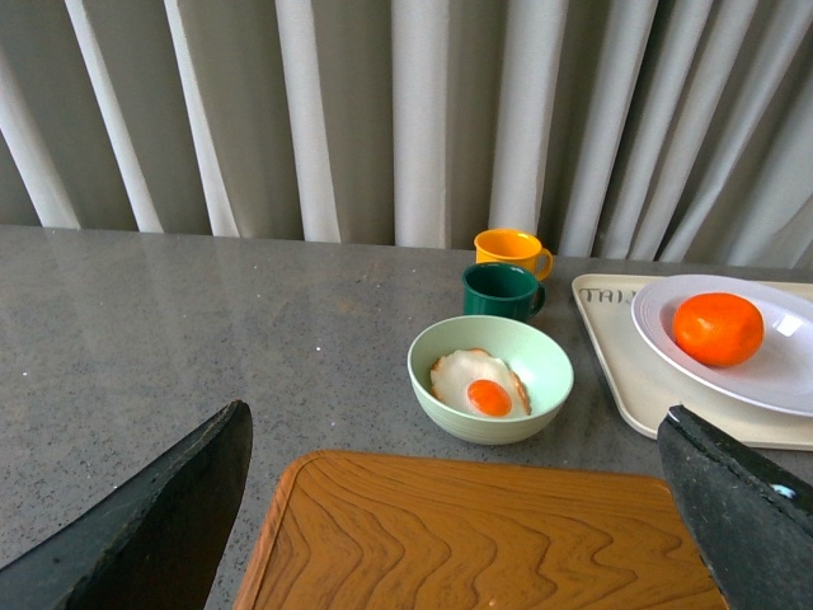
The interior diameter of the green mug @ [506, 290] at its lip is 6.7 cm.
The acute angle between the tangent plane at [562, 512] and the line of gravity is 89 degrees.
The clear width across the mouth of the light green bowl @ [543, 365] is 12.6 cm.
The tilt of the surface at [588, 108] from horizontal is 85 degrees.
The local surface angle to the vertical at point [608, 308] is 90 degrees.
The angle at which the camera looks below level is 31 degrees.
